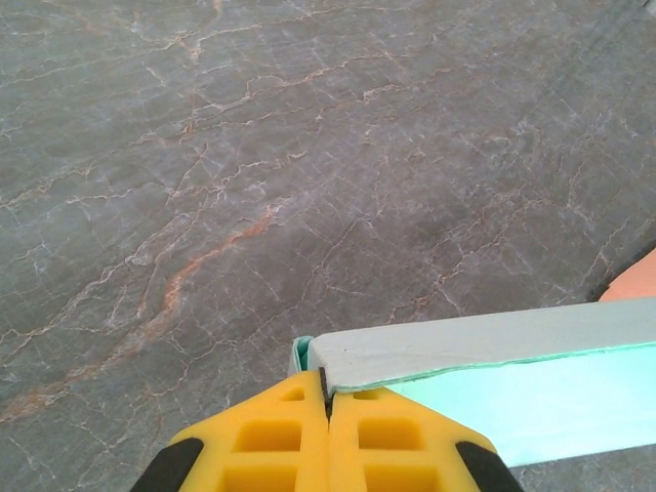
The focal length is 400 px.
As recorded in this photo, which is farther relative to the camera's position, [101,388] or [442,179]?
[442,179]

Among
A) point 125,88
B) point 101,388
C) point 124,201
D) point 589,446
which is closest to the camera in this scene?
point 589,446

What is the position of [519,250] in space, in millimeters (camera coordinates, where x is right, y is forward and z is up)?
(137, 280, -3)

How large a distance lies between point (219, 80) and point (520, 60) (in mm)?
301

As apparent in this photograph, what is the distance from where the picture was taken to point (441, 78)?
0.361m

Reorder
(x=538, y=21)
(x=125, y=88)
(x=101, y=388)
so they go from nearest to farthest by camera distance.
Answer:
(x=101, y=388) < (x=125, y=88) < (x=538, y=21)

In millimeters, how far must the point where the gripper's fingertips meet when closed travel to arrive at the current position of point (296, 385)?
14

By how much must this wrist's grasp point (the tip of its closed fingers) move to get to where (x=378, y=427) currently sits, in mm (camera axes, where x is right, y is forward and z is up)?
(9, -23, 3)

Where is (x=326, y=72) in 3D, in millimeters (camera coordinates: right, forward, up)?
(3, 332, 144)

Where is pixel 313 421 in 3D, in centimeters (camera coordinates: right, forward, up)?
(-0.2, 6.9, -3.0)

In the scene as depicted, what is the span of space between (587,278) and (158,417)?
285 mm

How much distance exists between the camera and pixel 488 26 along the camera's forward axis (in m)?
0.424

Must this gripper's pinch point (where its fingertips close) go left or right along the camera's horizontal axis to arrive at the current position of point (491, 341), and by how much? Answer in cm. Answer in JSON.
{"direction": "right", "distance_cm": 4.3}

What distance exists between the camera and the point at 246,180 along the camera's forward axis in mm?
261

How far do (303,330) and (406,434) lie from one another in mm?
153

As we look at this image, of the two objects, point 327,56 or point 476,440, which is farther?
point 327,56

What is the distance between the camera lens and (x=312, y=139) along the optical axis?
0.291m

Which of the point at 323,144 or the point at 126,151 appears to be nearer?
the point at 126,151

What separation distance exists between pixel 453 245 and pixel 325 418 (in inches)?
8.70

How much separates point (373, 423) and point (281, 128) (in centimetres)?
25.1

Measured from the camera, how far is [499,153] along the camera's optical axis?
32.7cm

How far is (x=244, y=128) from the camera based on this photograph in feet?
0.927

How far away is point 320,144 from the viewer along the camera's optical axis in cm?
29.0

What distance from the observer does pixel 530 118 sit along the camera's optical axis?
36.0 cm

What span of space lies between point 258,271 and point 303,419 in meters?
0.166

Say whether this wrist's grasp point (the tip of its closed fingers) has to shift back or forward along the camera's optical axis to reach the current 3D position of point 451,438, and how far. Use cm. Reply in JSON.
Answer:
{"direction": "back", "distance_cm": 3.0}

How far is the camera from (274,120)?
0.960ft
